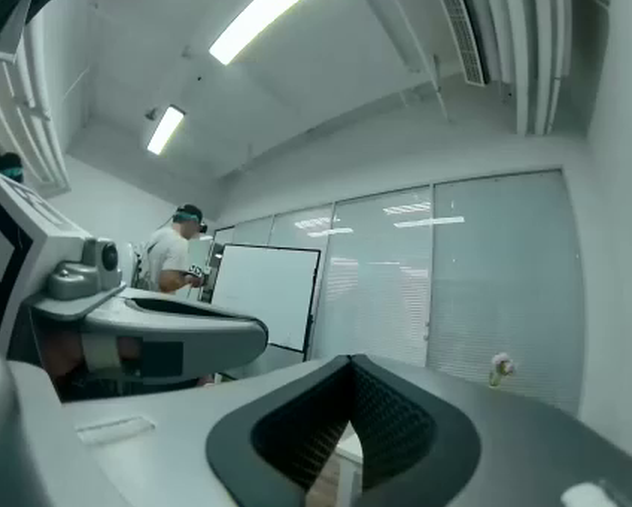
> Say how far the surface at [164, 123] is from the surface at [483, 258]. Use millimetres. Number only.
3459
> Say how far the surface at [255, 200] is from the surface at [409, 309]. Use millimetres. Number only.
3280
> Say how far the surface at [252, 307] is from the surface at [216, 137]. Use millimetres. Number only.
2566
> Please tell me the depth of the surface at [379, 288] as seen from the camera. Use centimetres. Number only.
190.2
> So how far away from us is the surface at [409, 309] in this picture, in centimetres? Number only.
166.2
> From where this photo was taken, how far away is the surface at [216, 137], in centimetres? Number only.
309.8
